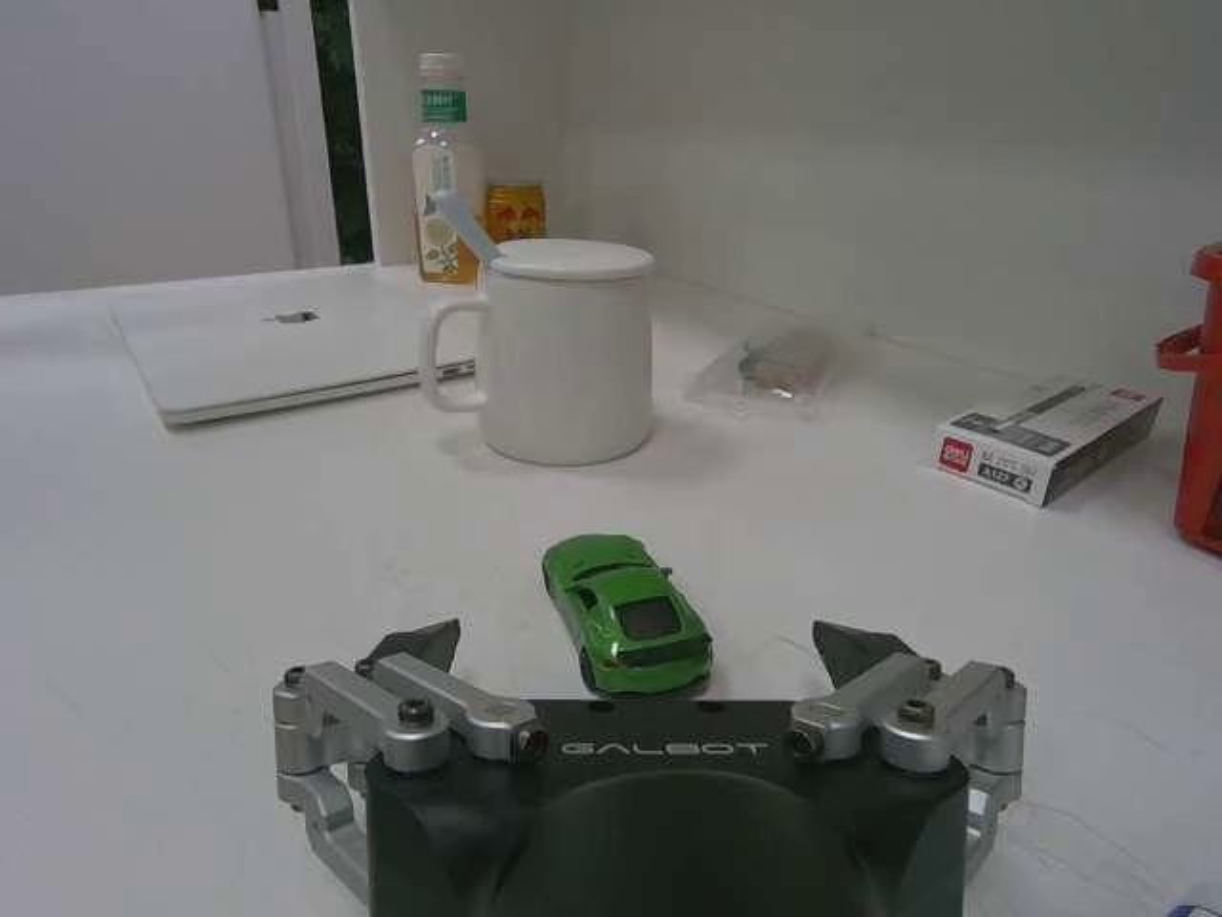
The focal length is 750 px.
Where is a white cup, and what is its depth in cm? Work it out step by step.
Pixel: (564, 352)
Opposite edges: (478, 352), (652, 352)
Span in pixels = 652 - 478 = 174 px
Physical span: about 8.5 cm
Distance from the camera = focal length * physical span / span in pixels = 750 * 8.5 / 174 = 36.6 cm
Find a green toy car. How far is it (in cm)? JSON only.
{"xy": [629, 612], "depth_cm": 22.7}
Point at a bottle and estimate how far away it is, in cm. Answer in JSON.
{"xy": [443, 170], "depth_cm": 69.6}
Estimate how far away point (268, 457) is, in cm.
37.4
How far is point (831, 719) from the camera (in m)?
0.124
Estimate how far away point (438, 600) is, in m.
0.269
